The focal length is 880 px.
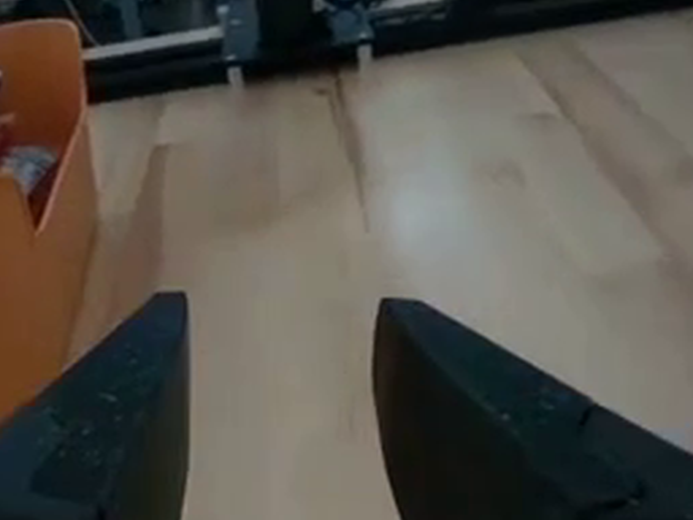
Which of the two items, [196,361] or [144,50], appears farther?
[144,50]

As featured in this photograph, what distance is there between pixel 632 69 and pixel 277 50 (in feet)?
0.88

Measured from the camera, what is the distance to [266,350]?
387mm

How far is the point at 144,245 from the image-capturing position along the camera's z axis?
0.49m

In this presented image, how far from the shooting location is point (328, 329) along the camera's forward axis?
1.304 feet

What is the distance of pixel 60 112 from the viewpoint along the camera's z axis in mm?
507

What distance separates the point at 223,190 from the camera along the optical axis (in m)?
0.54

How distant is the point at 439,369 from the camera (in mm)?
86

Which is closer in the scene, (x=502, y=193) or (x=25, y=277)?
(x=25, y=277)

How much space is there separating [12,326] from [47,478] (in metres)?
0.29

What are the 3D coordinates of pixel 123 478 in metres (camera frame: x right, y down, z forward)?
(-0.016, 0.016, 0.063)

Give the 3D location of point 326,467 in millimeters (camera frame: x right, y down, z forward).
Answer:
(-9, 72, 318)

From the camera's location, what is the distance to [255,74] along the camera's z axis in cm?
72.3

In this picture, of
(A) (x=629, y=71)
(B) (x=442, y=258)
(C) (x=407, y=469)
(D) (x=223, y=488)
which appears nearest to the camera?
(C) (x=407, y=469)

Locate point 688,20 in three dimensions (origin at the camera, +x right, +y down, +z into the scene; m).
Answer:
(0.255, -0.182, 0.691)

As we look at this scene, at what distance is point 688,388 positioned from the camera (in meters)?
0.34

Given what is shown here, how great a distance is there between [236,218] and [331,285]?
0.326 ft

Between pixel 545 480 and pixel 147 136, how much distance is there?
1.977 ft

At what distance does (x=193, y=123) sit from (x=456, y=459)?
23.17 inches

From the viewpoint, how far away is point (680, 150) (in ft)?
1.67

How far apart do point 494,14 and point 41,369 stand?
495mm

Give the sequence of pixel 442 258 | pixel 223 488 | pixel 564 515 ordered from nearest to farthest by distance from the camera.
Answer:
pixel 564 515 < pixel 223 488 < pixel 442 258

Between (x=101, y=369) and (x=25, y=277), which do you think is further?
(x=25, y=277)
